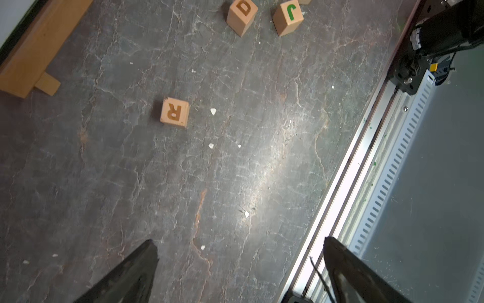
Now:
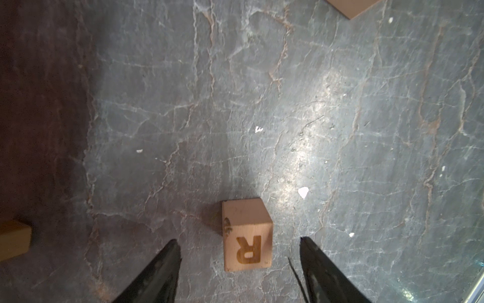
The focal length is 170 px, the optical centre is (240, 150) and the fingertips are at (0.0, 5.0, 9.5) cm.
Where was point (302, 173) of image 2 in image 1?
[213, 100]
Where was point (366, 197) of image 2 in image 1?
[248, 125]
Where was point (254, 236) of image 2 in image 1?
[178, 105]
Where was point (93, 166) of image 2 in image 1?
[105, 63]
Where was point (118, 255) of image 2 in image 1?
[101, 116]
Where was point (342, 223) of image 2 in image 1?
[234, 137]
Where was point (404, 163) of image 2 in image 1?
[269, 112]
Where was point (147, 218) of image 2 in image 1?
[125, 99]
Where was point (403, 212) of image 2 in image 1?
[269, 141]
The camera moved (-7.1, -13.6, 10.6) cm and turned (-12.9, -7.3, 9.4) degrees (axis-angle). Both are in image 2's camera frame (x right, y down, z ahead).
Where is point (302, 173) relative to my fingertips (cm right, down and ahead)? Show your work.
In image 1: (213, 100)
Lens distortion: small
Corrected for the turn = (213, 100) rotated by (12.9, 7.3, -9.4) degrees = (222, 60)
Parallax in y = 60 - 173 = -113 px
Pixels from centre = 60 - 150 = -90 px
Depth = (focal length * move down - pixels from centre * move ahead) / parallax = (170 * (-13.6) - (-90) * 10.6) / (-113) = (-2312 - (-954)) / (-113) = -1358 / (-113) = 12.0 cm
Right of the camera = (x - centre x) * depth / focal length = (302 - 240) * 12.0 / 170 = 4.4 cm
Down from the camera = (y - centre y) * depth / focal length = (173 - 150) * 12.0 / 170 = 1.6 cm
From the fingertips = (right, down, depth) - fingertips = (4.4, 1.6, 12.0) - (0.0, 5.0, 9.5) = (4.4, -3.4, 2.5) cm
Between the fingers? no
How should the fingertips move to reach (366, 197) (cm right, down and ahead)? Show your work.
In image 1: (248, 125)
Lens distortion: small
Corrected for the turn = (248, 125) rotated by (12.9, 7.3, -9.4) degrees = (263, 80)
Parallax in y = 80 - 197 = -117 px
Pixels from centre = 80 - 150 = -70 px
Depth = (focal length * move down - pixels from centre * move ahead) / parallax = (170 * (-13.6) - (-70) * 10.6) / (-117) = (-2312 - (-742)) / (-117) = -1570 / (-117) = 13.4 cm
Right of the camera: about 10.0 cm
Down from the camera: about 3.5 cm
From the fingertips = (right, down, depth) - fingertips = (10.0, 3.5, 13.4) - (0.0, 5.0, 9.5) = (10.0, -1.5, 3.9) cm
Between the fingers? no
